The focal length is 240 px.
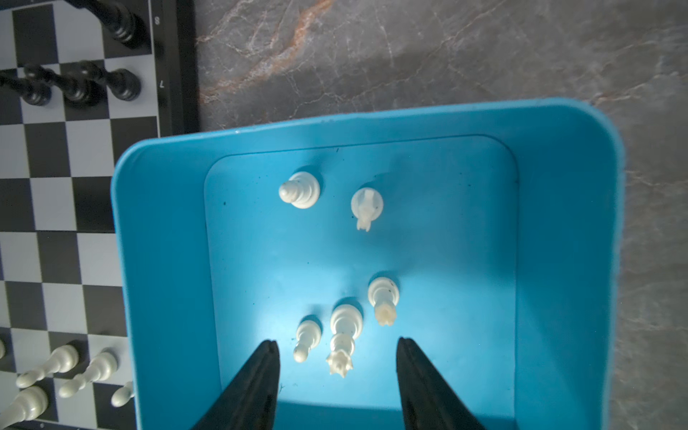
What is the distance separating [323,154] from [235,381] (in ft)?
0.352

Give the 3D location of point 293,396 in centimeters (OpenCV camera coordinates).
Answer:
(-2.8, 11.1, 15.7)

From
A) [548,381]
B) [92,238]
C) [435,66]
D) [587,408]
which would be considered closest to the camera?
[587,408]

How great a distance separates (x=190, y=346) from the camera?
0.447 ft

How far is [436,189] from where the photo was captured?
5.26 inches

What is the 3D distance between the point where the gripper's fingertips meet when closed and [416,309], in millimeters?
67

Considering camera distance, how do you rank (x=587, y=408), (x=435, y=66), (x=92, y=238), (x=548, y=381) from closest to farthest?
(x=587, y=408) < (x=548, y=381) < (x=435, y=66) < (x=92, y=238)

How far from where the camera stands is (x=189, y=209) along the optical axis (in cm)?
14.1

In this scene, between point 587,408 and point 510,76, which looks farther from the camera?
point 510,76

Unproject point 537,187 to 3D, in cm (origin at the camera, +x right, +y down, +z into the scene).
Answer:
(9.4, -1.1, 11.2)

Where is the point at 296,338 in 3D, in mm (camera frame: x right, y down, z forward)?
(-26, 74, 154)

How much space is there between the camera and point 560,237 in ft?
0.320

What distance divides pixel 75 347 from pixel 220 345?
0.321 ft

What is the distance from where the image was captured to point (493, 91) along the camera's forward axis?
0.128m

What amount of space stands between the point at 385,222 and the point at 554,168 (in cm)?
7.7

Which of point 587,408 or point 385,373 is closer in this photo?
point 587,408

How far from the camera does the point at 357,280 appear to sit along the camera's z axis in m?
0.145

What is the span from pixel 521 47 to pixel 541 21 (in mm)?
14

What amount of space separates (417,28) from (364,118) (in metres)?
0.088

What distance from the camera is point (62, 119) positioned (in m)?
0.147

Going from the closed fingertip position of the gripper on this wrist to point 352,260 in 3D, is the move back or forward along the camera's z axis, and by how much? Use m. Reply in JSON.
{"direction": "forward", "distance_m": 0.050}

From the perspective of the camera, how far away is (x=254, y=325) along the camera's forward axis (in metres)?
0.156

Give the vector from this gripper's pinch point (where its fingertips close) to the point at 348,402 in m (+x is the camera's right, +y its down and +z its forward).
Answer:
(0.009, 0.061, 0.058)

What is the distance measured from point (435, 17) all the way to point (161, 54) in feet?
0.498

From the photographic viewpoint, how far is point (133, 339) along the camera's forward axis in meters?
0.103

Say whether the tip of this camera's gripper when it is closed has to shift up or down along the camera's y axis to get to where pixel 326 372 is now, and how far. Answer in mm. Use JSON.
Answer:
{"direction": "down", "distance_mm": 44}
